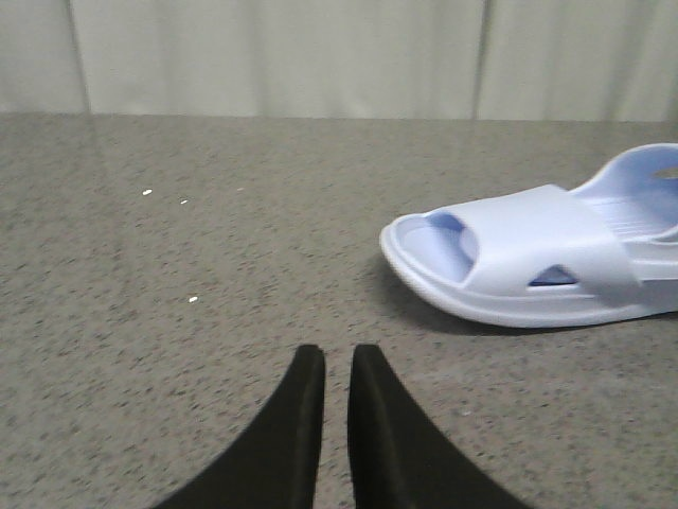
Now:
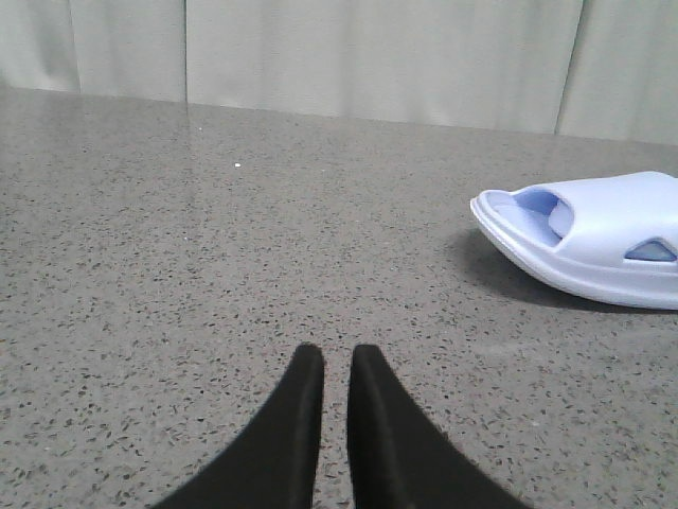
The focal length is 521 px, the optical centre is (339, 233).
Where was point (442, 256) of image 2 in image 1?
[361, 285]
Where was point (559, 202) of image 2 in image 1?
[466, 230]
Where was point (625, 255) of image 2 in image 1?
[530, 283]
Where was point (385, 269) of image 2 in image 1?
[303, 310]
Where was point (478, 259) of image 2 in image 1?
[396, 285]
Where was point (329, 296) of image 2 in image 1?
[247, 351]
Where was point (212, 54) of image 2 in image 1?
[111, 60]
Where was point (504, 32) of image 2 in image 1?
[416, 21]
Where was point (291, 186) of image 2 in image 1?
[206, 213]
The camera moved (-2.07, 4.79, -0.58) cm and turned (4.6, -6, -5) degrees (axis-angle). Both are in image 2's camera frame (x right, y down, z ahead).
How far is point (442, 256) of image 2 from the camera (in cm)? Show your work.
Match in image 1: (361, 285)
Lens distortion: small
With the camera's turn undone = (361, 285) rotated by (-4.6, 6, 5) degrees = (410, 333)
Shift in y = 333 − 256 = 77 px
Pixels from centre = 333 − 233 = 100 px
Depth = (focal length × move down − pixels from centre × move ahead) / shift = (521 × 4.79 − 100 × (-0.58)) / 77 = (2495.59 − (-58)) / 77 = 2553.59 / 77 = 33.2 cm
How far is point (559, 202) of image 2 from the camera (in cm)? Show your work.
Match in image 1: (466, 230)
Lens distortion: small
With the camera's turn undone = (466, 230) rotated by (-4.6, 6, 5) degrees = (524, 286)
Shift in y = 286 − 202 = 84 px
Pixels from centre = 286 − 233 = 53 px
Depth = (focal length × move down − pixels from centre × move ahead) / shift = (521 × 4.79 − 53 × (-0.58)) / 84 = (2495.59 − (-30.74)) / 84 = 2526.33 / 84 = 30.1 cm
